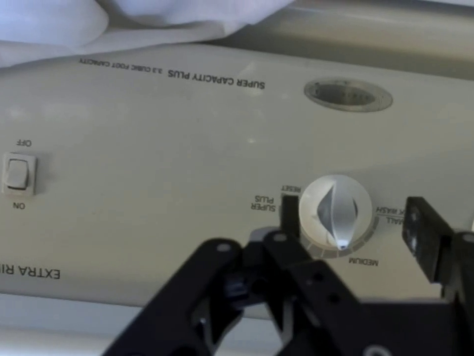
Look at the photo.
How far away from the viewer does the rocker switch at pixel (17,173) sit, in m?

0.190 m.

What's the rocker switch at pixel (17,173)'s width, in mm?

16 mm.

